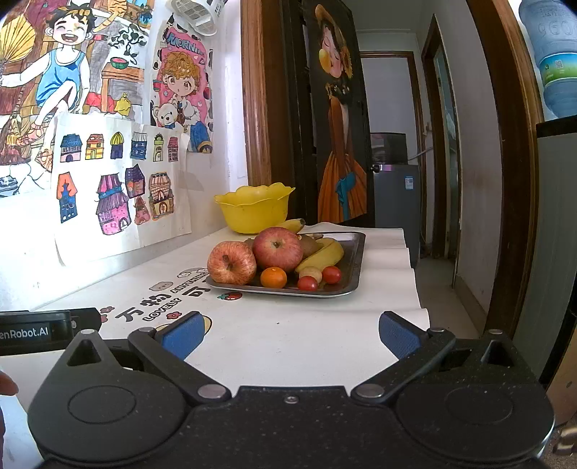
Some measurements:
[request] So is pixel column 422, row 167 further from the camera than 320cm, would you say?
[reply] No.
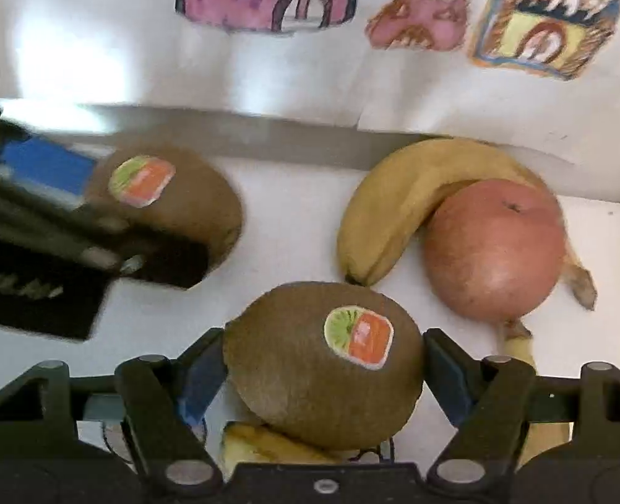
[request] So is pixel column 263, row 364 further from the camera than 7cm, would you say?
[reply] Yes.
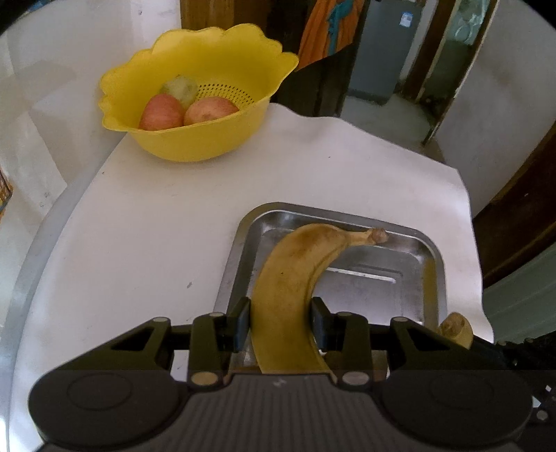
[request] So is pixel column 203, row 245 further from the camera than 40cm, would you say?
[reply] No.
